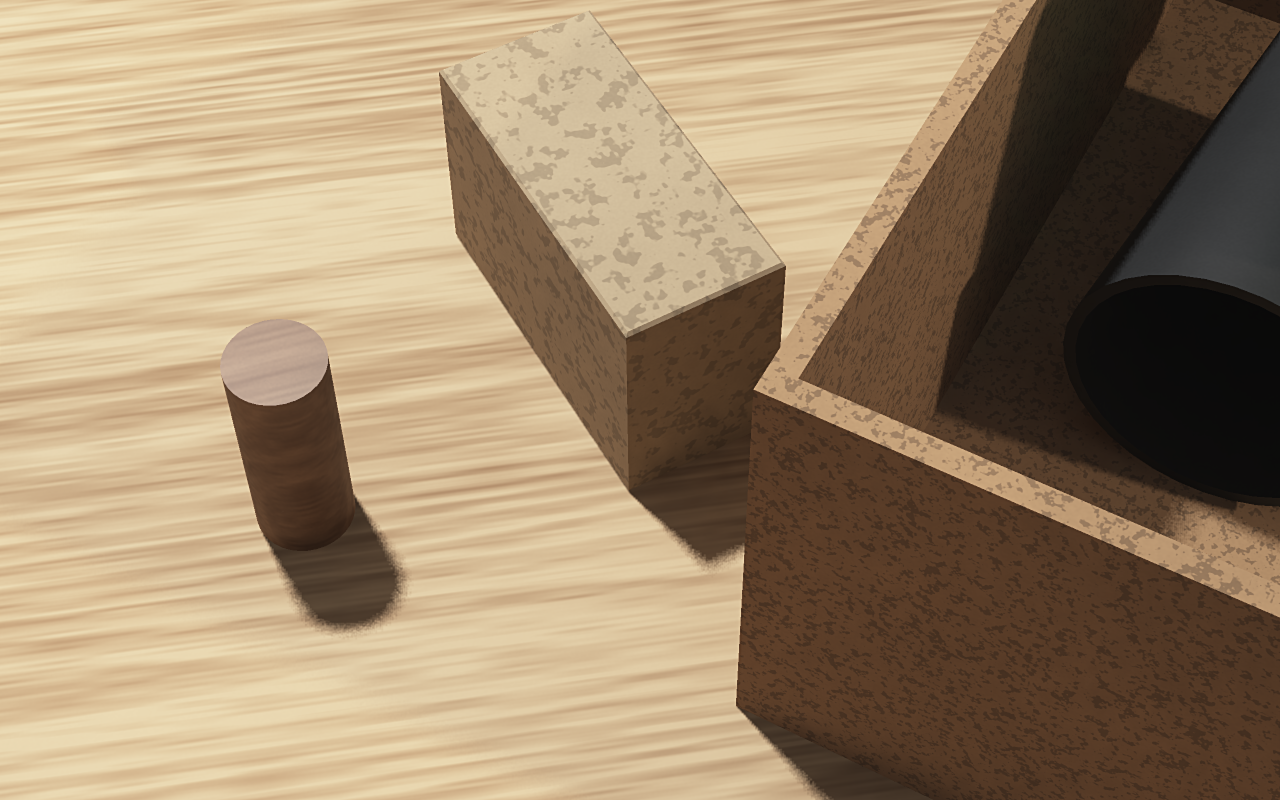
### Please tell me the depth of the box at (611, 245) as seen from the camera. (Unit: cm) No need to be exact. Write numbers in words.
Fifty-four centimetres.

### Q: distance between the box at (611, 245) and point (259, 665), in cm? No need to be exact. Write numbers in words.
Twelve centimetres.

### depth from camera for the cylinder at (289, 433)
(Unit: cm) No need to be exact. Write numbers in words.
Fifty-two centimetres.

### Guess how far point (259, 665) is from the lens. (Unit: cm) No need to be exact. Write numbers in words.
Fifty-four centimetres.

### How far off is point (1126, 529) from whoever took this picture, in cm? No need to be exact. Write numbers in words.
Forty-two centimetres.

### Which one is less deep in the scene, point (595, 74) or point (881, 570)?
Point (881, 570).

